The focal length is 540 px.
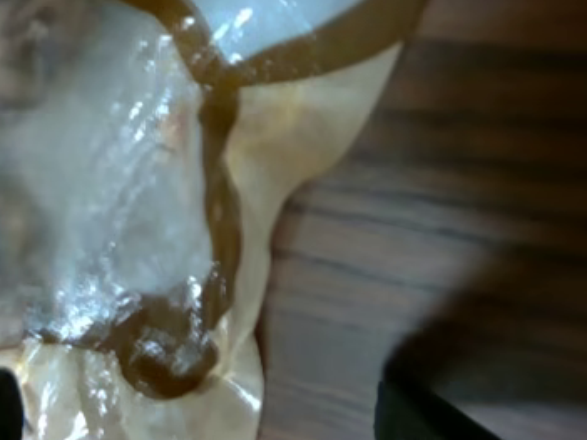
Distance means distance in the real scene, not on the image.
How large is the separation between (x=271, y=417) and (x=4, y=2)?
9.4 cm

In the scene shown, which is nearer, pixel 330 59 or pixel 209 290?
pixel 330 59

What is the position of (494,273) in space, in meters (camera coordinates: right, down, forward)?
(0.028, 0.007, 0.082)

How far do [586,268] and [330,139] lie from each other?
3.7 cm

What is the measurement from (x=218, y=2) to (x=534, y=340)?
0.067 m

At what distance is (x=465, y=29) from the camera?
0.065 metres

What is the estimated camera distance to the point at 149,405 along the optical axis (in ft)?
0.368

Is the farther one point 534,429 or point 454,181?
point 534,429

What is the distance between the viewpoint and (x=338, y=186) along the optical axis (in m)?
0.081

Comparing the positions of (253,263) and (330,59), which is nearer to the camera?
(330,59)

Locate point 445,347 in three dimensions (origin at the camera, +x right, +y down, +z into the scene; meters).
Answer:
(0.024, 0.020, 0.093)

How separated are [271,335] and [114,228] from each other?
0.115ft

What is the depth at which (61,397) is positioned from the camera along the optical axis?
0.115 m

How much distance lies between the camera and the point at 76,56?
0.078m

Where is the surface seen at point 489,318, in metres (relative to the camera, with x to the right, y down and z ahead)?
(0.029, 0.015, 0.087)

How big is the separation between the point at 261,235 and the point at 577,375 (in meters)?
0.051

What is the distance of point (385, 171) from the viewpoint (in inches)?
3.05

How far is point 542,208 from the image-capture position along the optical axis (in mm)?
75

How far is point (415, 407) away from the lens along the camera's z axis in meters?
0.083

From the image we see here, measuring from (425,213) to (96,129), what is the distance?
5.2 centimetres

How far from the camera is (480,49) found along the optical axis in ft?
0.216
